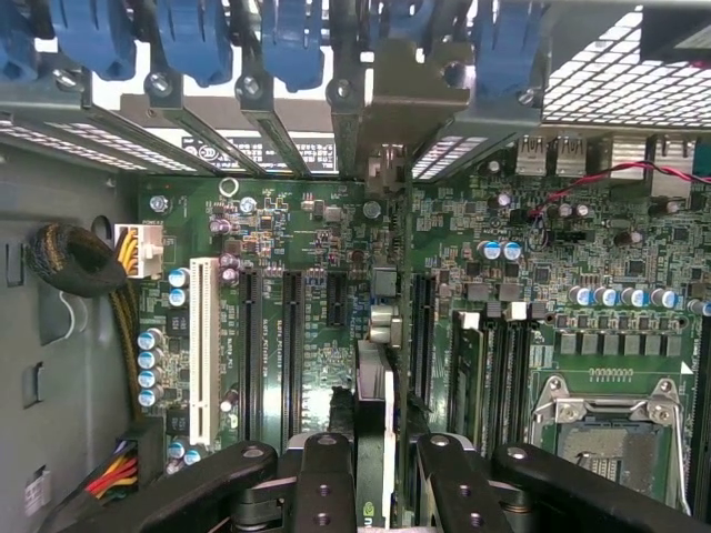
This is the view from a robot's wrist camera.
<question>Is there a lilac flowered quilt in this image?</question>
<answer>nope</answer>
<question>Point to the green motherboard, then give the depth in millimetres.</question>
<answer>311,300, 209 millimetres</answer>
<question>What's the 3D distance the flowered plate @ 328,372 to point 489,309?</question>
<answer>I don't see a flowered plate.</answer>
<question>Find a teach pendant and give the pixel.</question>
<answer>I can't spot any teach pendant.</answer>
